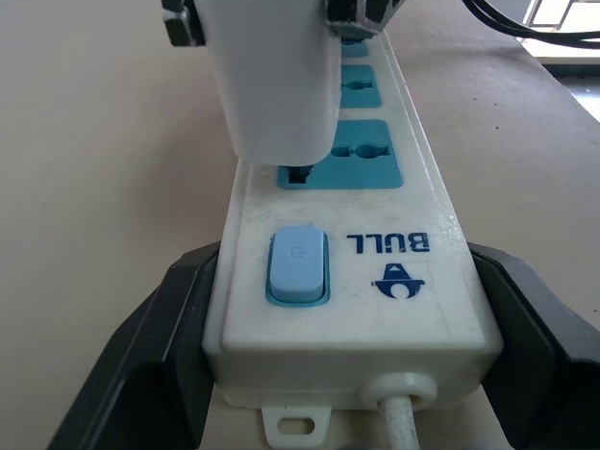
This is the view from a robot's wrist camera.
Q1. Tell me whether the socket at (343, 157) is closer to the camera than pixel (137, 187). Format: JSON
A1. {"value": true}

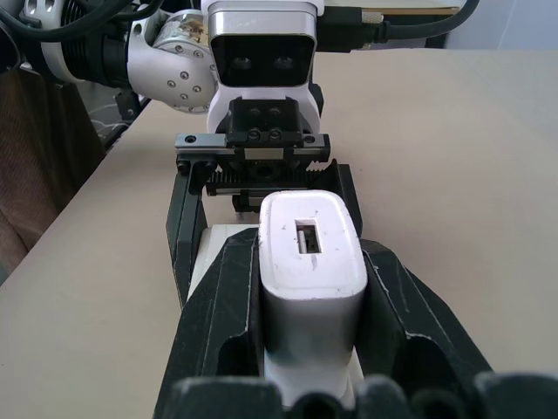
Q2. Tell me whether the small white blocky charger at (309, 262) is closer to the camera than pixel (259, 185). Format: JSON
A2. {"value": true}

